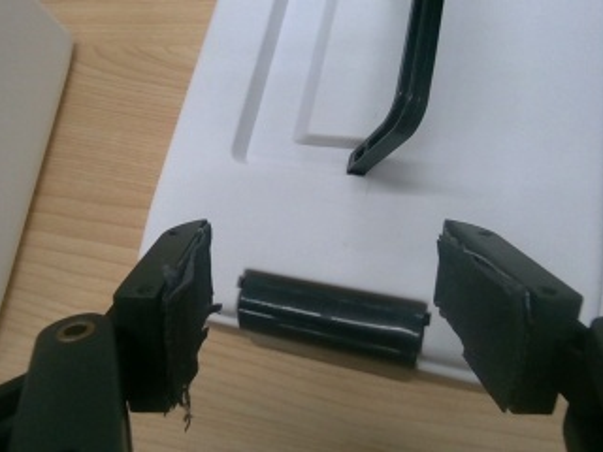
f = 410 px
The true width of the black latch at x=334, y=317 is 0.9 inches.
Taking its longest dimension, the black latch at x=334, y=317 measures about 2.7 inches.
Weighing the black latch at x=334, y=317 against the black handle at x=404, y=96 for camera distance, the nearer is the black handle.
